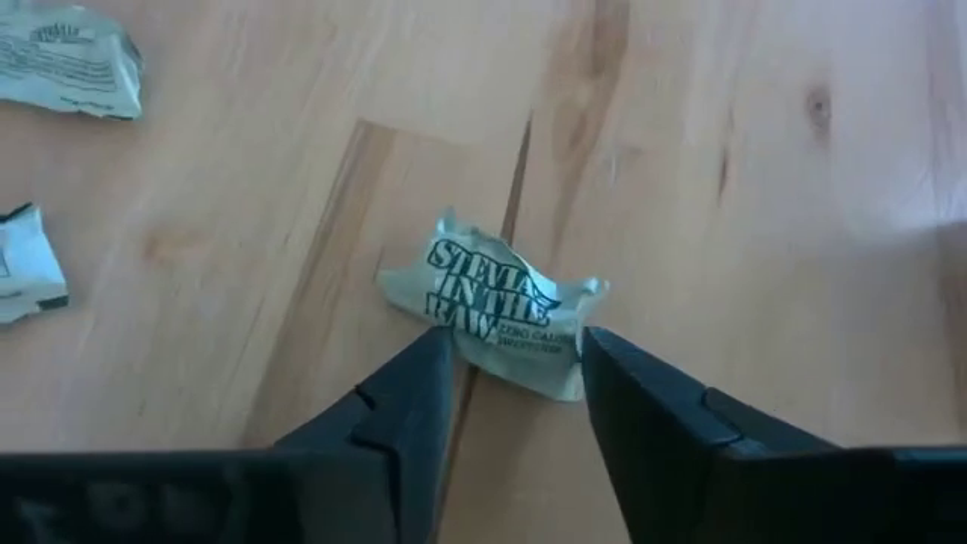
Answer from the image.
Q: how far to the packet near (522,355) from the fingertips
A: Looks like 3 mm.
